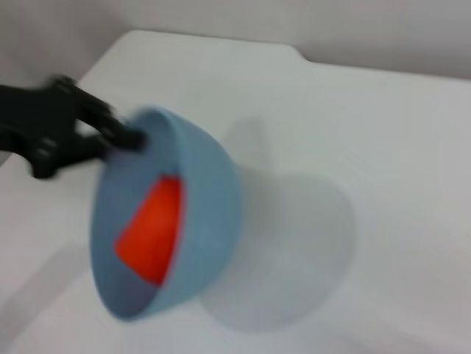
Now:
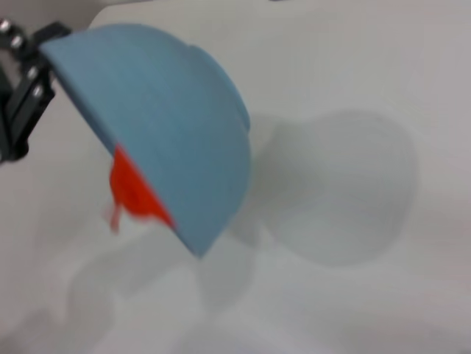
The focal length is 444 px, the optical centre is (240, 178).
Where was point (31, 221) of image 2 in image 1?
[13, 253]
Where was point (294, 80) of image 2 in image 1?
[319, 150]
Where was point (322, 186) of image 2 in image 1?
[342, 280]
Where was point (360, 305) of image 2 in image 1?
out of view
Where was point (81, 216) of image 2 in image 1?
[68, 258]
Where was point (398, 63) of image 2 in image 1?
[436, 155]
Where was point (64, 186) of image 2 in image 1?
[54, 221]
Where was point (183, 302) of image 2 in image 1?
out of view
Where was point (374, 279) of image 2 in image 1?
out of view
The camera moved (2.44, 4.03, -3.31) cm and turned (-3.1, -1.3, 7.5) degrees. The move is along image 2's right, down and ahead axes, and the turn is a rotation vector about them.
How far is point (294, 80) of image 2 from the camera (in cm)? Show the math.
Same point in image 1: (319, 150)
Lens distortion: small
Without the rotation = (319, 150) rotated by (3.1, 1.3, -7.5) degrees = (324, 115)
Disparity in y = 115 − 80 = 35 px
Pixels from centre = 115 − 178 = -63 px
Depth = (focal length × move down − pixels from centre × move ahead) / disparity = (444 × 4.03 − (-63) × (-3.31)) / 35 = (1789.32 − 208.53) / 35 = 1580.79 / 35 = 45.2 cm
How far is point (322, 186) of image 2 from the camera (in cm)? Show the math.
Same point in image 1: (342, 280)
Lens distortion: small
Without the rotation = (342, 280) rotated by (3.1, 1.3, -7.5) degrees = (362, 241)
Disparity in y = 241 − 186 = 55 px
Pixels from centre = 241 − 178 = 63 px
Depth = (focal length × move down − pixels from centre × move ahead) / disparity = (444 × 4.03 − 63 × (-3.31)) / 55 = (1789.32 − (-208.53)) / 55 = 1997.85 / 55 = 36.3 cm
